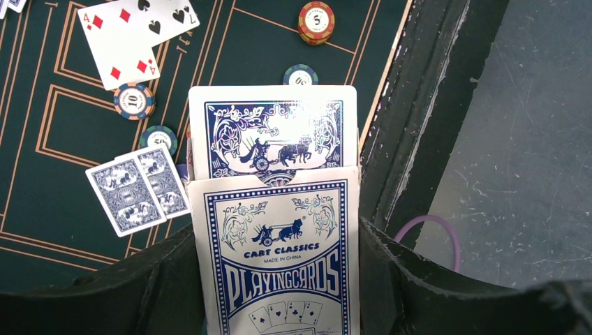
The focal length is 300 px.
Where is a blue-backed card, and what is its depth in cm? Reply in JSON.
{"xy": [126, 195], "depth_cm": 34.8}
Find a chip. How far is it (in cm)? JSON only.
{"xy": [134, 101], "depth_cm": 32.3}
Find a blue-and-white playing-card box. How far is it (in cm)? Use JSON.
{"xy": [276, 233], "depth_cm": 11.4}
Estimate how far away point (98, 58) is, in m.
0.33
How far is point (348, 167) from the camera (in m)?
0.12
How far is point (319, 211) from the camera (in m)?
0.12
